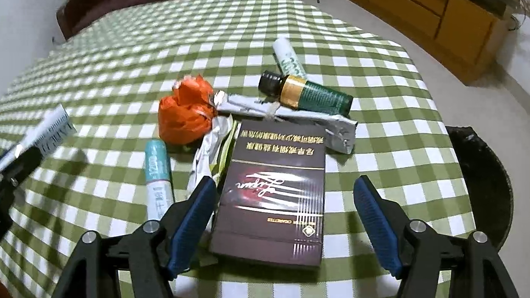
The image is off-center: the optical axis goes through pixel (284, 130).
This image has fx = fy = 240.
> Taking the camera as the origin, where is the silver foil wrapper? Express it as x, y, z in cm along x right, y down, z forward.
(0.1, -0.3, 15.4)
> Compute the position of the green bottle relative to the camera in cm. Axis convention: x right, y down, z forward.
(1.5, -1.6, 15.5)
